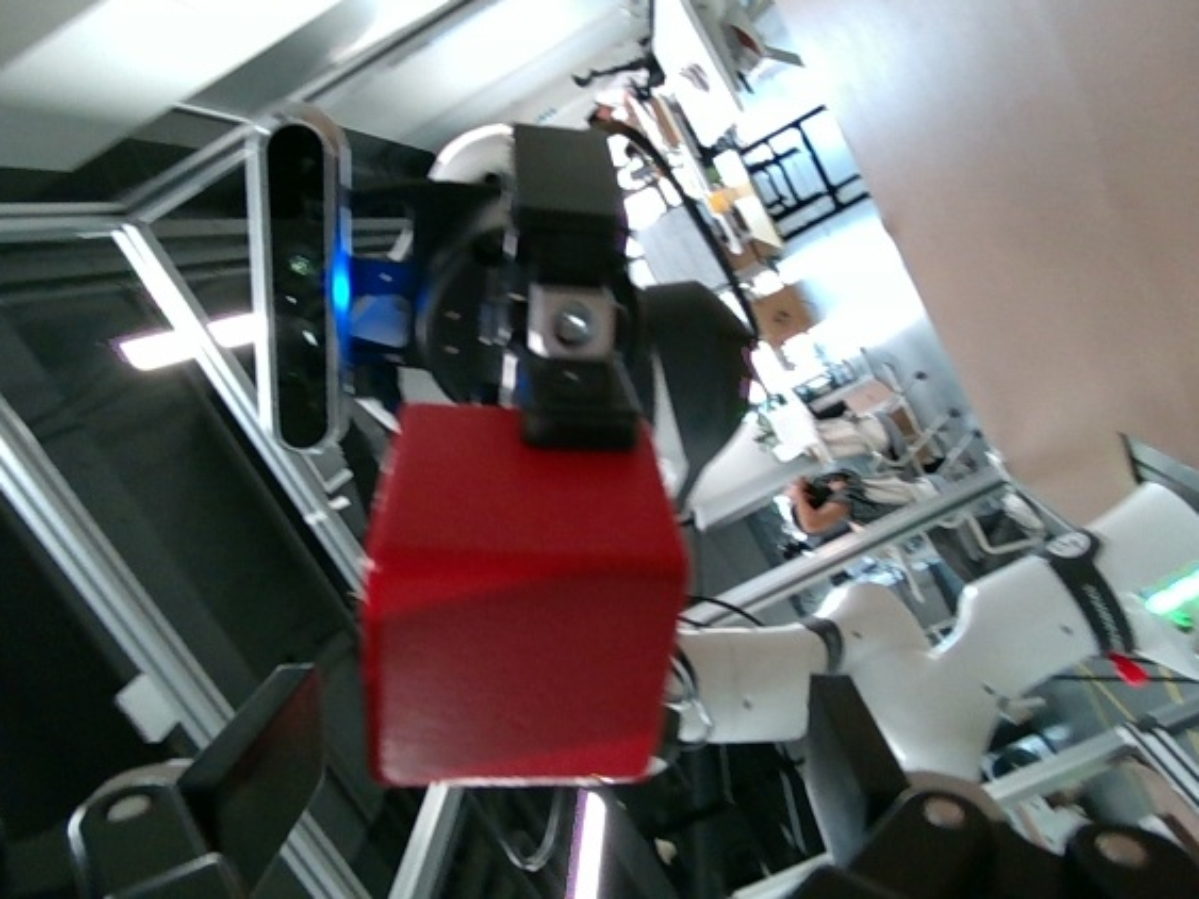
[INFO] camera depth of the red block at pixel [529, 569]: 142mm
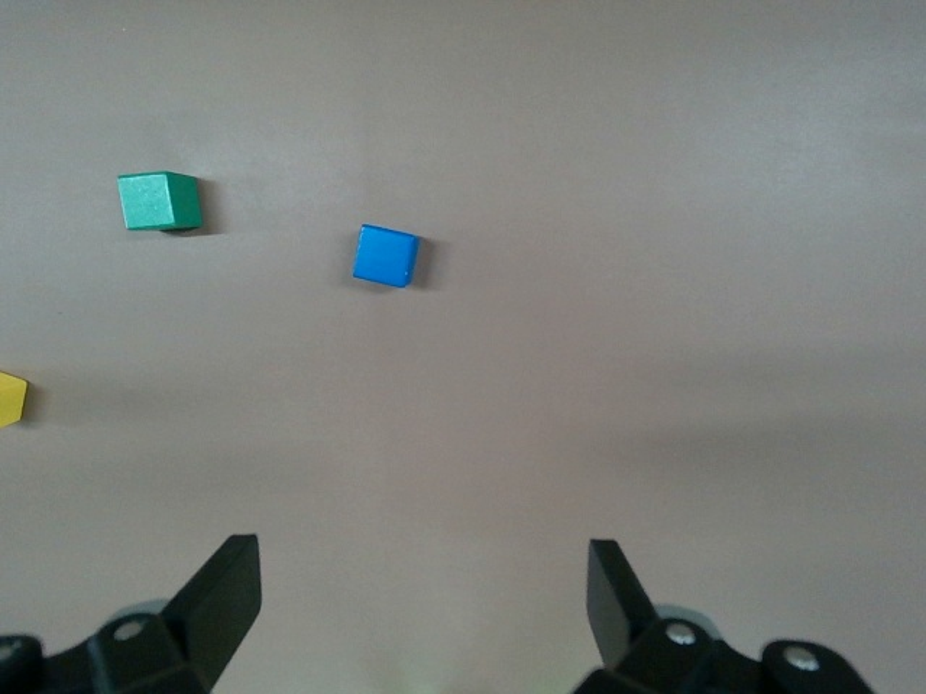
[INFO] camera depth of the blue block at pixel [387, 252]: 515mm
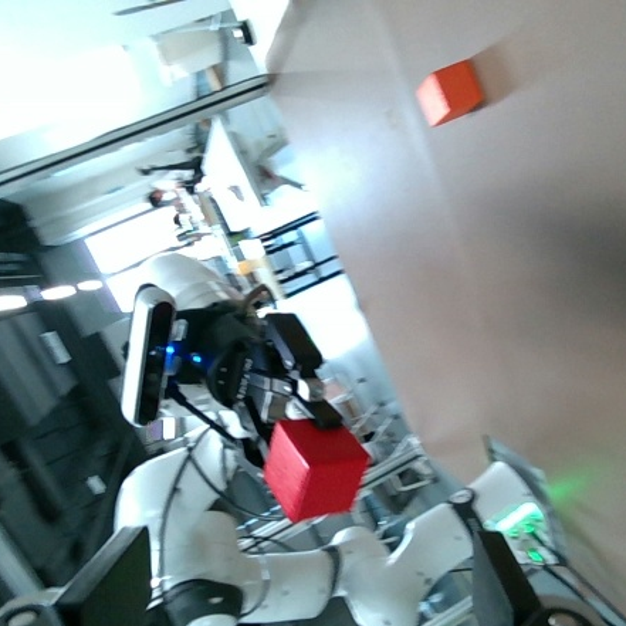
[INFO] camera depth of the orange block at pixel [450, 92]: 624mm
